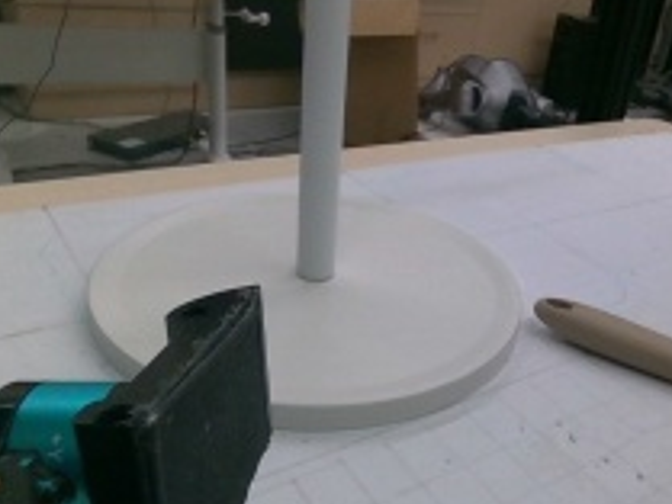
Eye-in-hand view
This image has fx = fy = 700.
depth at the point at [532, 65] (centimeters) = 335.8
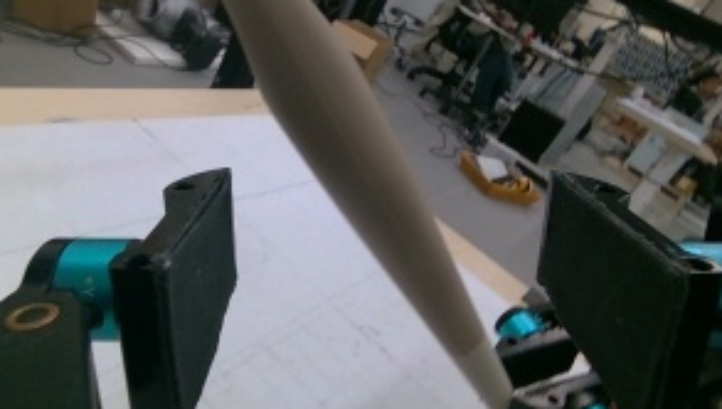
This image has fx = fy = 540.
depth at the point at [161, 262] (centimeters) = 6.8
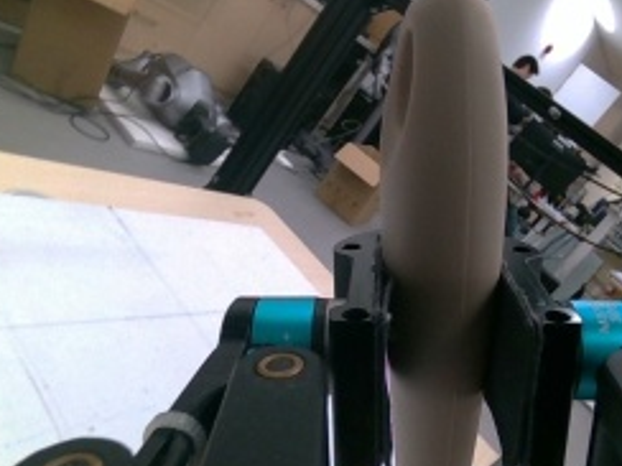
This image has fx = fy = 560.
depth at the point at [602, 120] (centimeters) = 451.6
